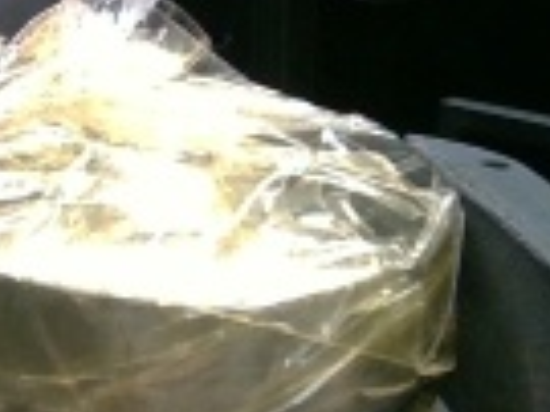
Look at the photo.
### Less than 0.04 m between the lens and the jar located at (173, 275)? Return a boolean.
False

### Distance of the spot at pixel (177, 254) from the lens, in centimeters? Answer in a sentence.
The distance between the lens and the spot at pixel (177, 254) is 7.4 cm.

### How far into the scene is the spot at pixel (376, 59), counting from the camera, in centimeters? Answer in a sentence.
Measured from the camera, the spot at pixel (376, 59) is 133.4 cm away.

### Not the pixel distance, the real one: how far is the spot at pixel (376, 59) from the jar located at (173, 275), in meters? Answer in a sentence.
The estimated distance from the jar located at (173, 275) to the spot at pixel (376, 59) is 1.290 m.

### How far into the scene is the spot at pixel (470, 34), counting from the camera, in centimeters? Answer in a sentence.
Along the camera's viewing axis, the spot at pixel (470, 34) is 123.7 cm out.

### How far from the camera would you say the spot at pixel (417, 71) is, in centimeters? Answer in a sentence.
The spot at pixel (417, 71) has a depth from the camera of 130.2 cm.

